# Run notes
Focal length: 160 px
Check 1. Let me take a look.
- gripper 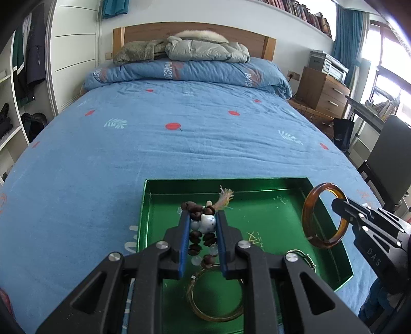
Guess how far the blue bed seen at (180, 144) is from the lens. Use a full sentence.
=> The photo places the blue bed seen at (180, 144) at a depth of 35.1 cm.
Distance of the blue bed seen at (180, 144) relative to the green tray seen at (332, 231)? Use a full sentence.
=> Measured in 3D, the distance from the green tray seen at (332, 231) to the blue bed seen at (180, 144) is 35.7 cm.
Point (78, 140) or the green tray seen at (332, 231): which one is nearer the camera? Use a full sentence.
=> Of point (78, 140) and the green tray seen at (332, 231), the camera is closer to the green tray seen at (332, 231).
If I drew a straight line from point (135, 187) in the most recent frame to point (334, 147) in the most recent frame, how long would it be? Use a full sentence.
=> In the real scene, point (135, 187) in the most recent frame and point (334, 147) in the most recent frame are separated by 74.0 cm, point to point.
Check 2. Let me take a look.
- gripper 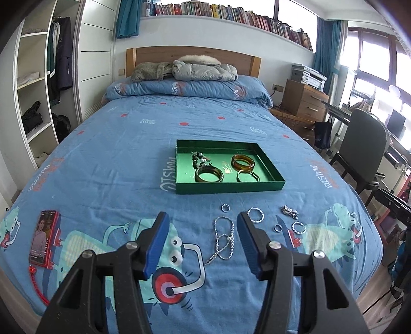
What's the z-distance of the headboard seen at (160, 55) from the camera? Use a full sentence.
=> The headboard seen at (160, 55) is at a depth of 134.7 cm.
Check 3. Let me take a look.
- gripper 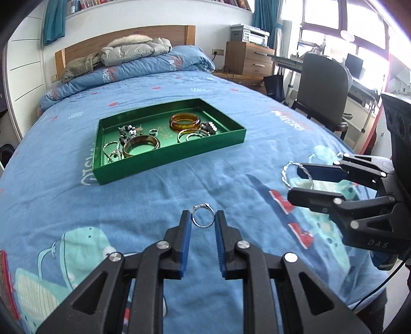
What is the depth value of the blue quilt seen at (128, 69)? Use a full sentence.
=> The camera sees the blue quilt seen at (128, 69) at a depth of 91.5 cm.
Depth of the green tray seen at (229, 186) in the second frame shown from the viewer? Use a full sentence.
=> Seen from the camera, the green tray seen at (229, 186) in the second frame shown lies at a depth of 37.8 cm.
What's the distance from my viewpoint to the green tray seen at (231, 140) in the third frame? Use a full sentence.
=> The z-distance from the camera to the green tray seen at (231, 140) in the third frame is 30.9 cm.
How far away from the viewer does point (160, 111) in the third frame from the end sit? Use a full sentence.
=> The distance from the camera to point (160, 111) in the third frame from the end is 48.2 cm.
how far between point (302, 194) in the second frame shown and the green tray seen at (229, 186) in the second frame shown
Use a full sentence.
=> The direct distance between point (302, 194) in the second frame shown and the green tray seen at (229, 186) in the second frame shown works out to 24.8 cm.
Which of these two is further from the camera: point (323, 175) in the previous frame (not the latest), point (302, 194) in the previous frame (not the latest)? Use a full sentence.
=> In terms of distance to the camera, between point (323, 175) in the previous frame (not the latest) and point (302, 194) in the previous frame (not the latest) the larger belongs to point (323, 175) in the previous frame (not the latest).
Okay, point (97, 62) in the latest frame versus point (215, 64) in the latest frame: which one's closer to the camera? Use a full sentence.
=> Between point (97, 62) in the latest frame and point (215, 64) in the latest frame, the one more in the foreground is point (97, 62) in the latest frame.
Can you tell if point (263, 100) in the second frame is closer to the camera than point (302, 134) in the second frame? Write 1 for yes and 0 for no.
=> 1
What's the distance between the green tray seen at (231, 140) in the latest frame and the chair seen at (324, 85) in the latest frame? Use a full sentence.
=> Taking depth into account, the green tray seen at (231, 140) in the latest frame and the chair seen at (324, 85) in the latest frame are 99.1 cm apart.
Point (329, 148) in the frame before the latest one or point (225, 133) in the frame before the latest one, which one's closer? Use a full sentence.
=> Measured from the camera, the closer of point (225, 133) in the frame before the latest one and point (329, 148) in the frame before the latest one is point (225, 133) in the frame before the latest one.
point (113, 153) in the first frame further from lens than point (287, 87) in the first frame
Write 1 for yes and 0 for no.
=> 0
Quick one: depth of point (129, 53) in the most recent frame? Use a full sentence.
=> Point (129, 53) in the most recent frame is at a depth of 84.0 cm.
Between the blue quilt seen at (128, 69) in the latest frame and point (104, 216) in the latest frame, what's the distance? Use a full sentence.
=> The estimated distance from point (104, 216) in the latest frame to the blue quilt seen at (128, 69) in the latest frame is 119.9 cm.
